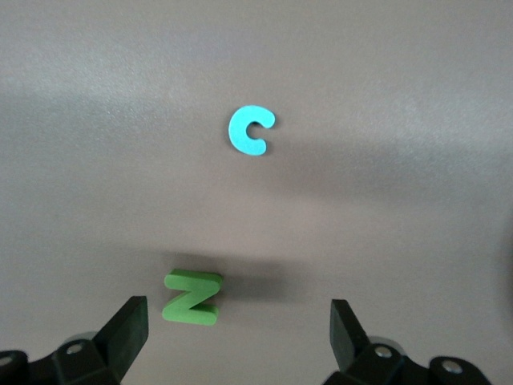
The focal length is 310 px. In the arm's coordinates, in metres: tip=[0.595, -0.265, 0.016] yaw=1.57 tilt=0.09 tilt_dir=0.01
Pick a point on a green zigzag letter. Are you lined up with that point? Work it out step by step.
Green zigzag letter: pixel (186, 308)
Going straight down, the gripper lands at: (241, 293)
Error right in the picture: about -0.032 m
Error up in the picture: about -0.004 m
Picture right, in the arm's axes = (cos(yaw), sin(yaw)) = (cos(1.57), sin(1.57)) = (0.001, 1.000)
Picture up, in the arm's axes = (-sin(yaw), cos(yaw)) = (-1.000, 0.001)
Move = error right * picture right + error up * picture up = -0.032 * (0.001, 1.000) + (-0.004) * (-1.000, 0.001) = (0.004, -0.032) m
Goal = tip + move = (0.595, -0.265) + (0.004, -0.032) = (0.599, -0.297) m
Length of the move = sqrt(0.004^2 + (-0.032)^2) = 0.032 m
Lined up (within 0.02 m)? 0.032 >= 0.02, so no
